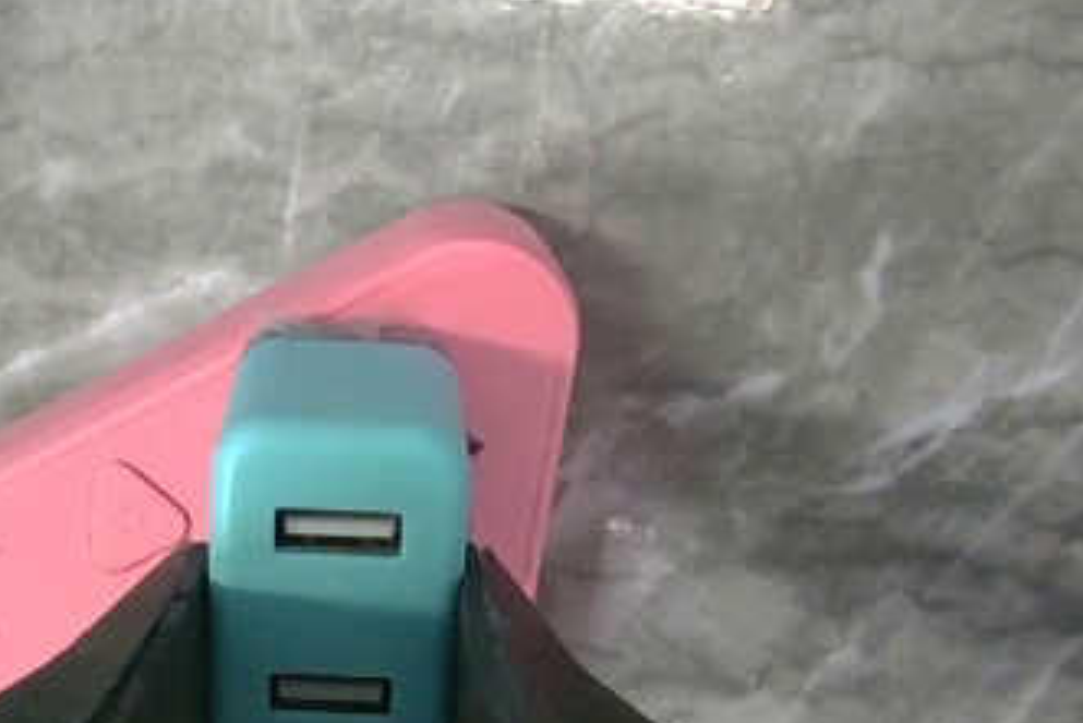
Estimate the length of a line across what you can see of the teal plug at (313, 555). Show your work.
Actual size ≈ 2.5 cm
Opposite edges: (211, 548), (462, 566)
Size in the image = √((462 - 211)² + (566 - 548)²) = 252 px
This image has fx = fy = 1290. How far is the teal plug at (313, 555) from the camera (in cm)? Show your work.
Depth = focal length · actual size / size in the image = 1290 · 2.5 / 252 = 12.8 cm
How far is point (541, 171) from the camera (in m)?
0.192
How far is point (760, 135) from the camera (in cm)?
17.9
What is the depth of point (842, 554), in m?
0.187
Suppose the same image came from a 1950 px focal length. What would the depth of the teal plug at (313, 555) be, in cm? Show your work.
Depth = focal length · actual size / size in the image = 1950 · 2.5 / 252 = 19.3 cm
